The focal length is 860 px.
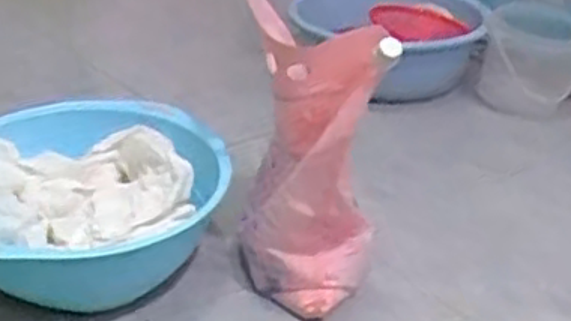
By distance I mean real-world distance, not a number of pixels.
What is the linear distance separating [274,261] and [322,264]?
0.053m

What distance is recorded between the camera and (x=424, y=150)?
135.2 centimetres

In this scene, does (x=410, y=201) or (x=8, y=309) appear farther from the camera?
(x=410, y=201)

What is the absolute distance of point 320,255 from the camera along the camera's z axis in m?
0.956

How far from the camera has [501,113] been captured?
143.1 cm

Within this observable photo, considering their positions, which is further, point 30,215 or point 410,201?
point 410,201

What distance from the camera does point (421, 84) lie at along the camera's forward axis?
4.631 feet

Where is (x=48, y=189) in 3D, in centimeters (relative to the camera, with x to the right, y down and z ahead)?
(-28.7, 3.6, 102.2)

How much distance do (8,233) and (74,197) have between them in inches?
3.85

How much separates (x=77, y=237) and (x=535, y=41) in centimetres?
83.0

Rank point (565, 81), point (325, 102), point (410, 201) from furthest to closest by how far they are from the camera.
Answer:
point (565, 81)
point (410, 201)
point (325, 102)

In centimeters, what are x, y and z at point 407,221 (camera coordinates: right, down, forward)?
(16.1, 8.2, 117.4)

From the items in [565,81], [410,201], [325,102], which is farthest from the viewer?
[565,81]

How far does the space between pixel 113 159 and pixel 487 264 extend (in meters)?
0.494

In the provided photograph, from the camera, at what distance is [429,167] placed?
4.350ft

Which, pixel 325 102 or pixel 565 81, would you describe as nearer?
pixel 325 102

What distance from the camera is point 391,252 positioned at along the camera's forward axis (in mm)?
1099

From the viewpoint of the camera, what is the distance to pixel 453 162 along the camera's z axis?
134.6 cm

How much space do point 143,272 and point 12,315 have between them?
0.519ft

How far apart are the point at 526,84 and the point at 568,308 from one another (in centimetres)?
50.1

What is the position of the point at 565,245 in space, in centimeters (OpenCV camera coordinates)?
(36.6, 11.2, 117.9)

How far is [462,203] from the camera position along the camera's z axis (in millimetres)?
1269

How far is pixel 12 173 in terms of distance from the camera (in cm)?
100.4
